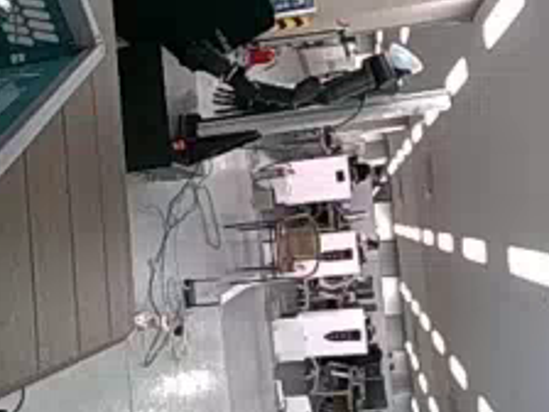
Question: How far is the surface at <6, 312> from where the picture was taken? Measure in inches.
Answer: about 20.1 inches

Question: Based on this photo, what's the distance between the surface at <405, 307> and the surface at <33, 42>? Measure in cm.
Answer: about 898.9 centimeters

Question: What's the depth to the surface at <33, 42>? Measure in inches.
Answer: about 16.9 inches

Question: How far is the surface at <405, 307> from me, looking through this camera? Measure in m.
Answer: about 8.895 meters

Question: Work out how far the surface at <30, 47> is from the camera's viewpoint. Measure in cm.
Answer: about 43.1 centimeters

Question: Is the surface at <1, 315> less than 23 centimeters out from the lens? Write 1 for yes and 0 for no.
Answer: 0

